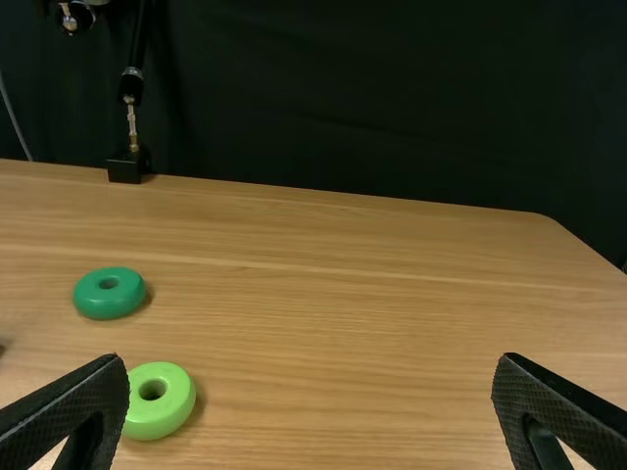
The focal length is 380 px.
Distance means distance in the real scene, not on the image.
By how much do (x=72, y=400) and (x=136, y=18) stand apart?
2.175 feet

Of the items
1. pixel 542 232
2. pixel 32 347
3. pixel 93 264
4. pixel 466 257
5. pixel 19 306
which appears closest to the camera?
pixel 32 347

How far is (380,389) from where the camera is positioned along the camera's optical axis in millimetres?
296

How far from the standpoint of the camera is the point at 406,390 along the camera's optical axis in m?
0.298

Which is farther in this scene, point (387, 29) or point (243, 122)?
point (243, 122)

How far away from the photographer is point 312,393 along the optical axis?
0.285m

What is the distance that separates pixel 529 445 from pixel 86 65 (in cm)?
74.4

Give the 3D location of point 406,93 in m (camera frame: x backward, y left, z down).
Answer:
(-0.644, -0.167, -0.244)

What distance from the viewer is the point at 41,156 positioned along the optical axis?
2.262ft

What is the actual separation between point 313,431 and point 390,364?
0.093 m

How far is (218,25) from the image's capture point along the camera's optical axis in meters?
0.606

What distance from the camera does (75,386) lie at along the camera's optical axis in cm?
7.6

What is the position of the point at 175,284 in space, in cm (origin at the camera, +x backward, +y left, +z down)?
(-37.6, 13.0, 4.7)

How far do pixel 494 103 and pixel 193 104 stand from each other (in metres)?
0.519

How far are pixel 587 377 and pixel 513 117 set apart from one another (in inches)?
18.77

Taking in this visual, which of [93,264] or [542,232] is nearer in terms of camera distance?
[93,264]

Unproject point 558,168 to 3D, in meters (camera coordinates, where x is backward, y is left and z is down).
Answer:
(-0.697, -0.465, -0.126)

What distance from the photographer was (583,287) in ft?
1.534

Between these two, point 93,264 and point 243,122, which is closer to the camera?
point 93,264

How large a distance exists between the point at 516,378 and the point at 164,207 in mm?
497

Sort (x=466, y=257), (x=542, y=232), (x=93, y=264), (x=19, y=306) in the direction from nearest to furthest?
(x=19, y=306) → (x=93, y=264) → (x=466, y=257) → (x=542, y=232)

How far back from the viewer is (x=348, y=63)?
2.048ft

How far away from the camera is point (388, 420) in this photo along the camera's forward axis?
0.894 ft
